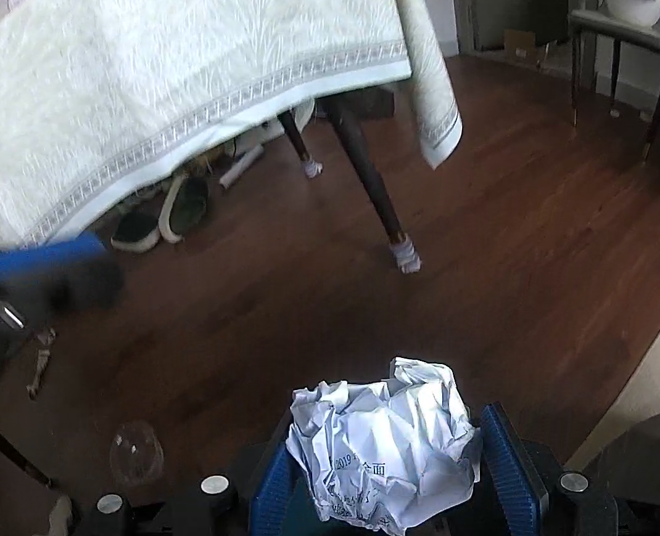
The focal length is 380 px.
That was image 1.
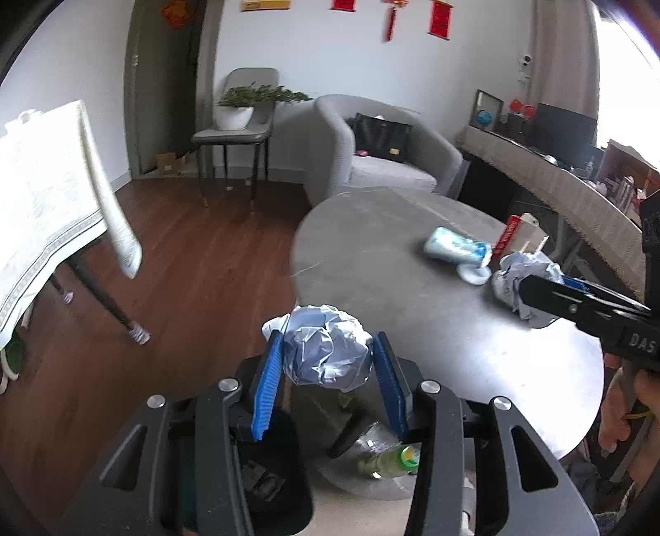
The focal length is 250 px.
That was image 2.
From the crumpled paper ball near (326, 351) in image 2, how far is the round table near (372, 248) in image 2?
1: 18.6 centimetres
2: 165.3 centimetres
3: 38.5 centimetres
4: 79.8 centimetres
1
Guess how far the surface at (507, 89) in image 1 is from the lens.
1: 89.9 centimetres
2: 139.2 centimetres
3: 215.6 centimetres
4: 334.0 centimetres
2
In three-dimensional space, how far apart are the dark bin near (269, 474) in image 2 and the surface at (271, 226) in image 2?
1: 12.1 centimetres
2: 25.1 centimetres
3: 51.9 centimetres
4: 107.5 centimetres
4
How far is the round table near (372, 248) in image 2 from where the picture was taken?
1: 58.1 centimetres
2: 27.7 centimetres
2
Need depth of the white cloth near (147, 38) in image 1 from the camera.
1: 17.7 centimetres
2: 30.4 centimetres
2
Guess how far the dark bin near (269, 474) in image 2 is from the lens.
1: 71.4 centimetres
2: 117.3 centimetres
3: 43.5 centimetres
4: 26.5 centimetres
3
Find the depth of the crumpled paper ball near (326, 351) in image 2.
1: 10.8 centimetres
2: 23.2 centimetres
1
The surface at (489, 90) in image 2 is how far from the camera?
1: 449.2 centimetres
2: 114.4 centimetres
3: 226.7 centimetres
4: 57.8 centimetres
2
